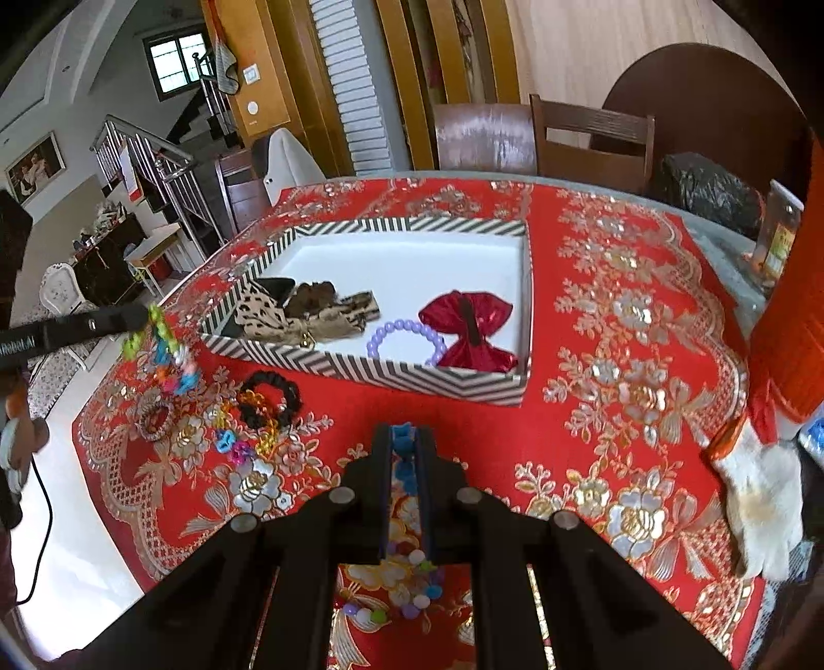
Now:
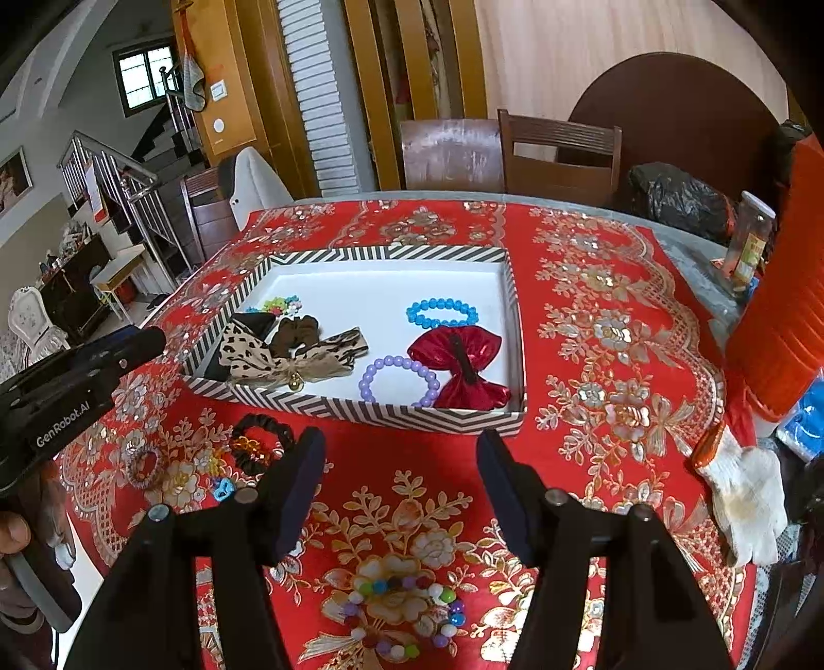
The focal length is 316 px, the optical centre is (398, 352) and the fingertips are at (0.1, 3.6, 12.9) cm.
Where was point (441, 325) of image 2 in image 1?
[454, 291]
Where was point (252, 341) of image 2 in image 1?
[267, 301]
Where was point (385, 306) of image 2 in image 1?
[402, 274]
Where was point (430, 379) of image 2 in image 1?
[438, 342]
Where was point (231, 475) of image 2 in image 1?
[235, 428]
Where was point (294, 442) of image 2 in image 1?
[299, 398]
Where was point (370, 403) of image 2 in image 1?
[371, 359]
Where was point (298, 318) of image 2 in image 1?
[317, 284]
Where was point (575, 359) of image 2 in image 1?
[591, 335]
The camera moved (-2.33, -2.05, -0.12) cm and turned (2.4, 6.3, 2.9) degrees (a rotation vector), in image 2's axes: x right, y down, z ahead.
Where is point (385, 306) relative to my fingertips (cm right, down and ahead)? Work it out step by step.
Match in image 1: (402, 274)
Lens distortion: small
Without the rotation = (402, 274) rotated by (-2.4, -6.3, -2.9) degrees = (364, 288)
Disparity in x = 364 - 385 = -21 px
Pixels from centre = 364 - 398 = -34 px
Depth = (focal length · move right - pixels from centre · move ahead) / disparity = (316 · (-2.33) - (-34) · (-0.12)) / (-21) = (-736.28 - 4.08) / (-21) = -740.36 / (-21) = 35.3 cm
Right of the camera = (x - centre x) · depth / focal length = (385 - 398) · 35.3 / 316 = -1.5 cm
Down from the camera = (y - centre y) · depth / focal length = (306 - 352) · 35.3 / 316 = -5.1 cm
Offset = (right, down, depth) - fingertips = (-1.5, -5.1, 35.3) - (0.1, 3.6, 12.9) = (-1.6, -8.7, 22.4) cm
If I closed now, would that point be between the fingertips? no
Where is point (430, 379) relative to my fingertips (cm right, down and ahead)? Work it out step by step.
Match in image 1: (438, 342)
Lens distortion: small
Without the rotation = (438, 342) rotated by (-2.4, -6.3, -2.9) degrees = (403, 354)
Disparity in x = 403 - 430 = -27 px
Pixels from centre = 403 - 398 = 5 px
Depth = (focal length · move right - pixels from centre · move ahead) / disparity = (316 · (-2.33) - 5 · (-0.12)) / (-27) = (-736.28 - (-0.6)) / (-27) = -735.68 / (-27) = 27.2 cm
Right of the camera = (x - centre x) · depth / focal length = (430 - 398) · 27.2 / 316 = 2.8 cm
Down from the camera = (y - centre y) · depth / focal length = (379 - 352) · 27.2 / 316 = 2.3 cm
Offset = (right, down, depth) - fingertips = (2.8, 2.3, 27.2) - (0.1, 3.6, 12.9) = (2.7, -1.3, 14.3) cm
If I closed now, would that point be between the fingertips? no
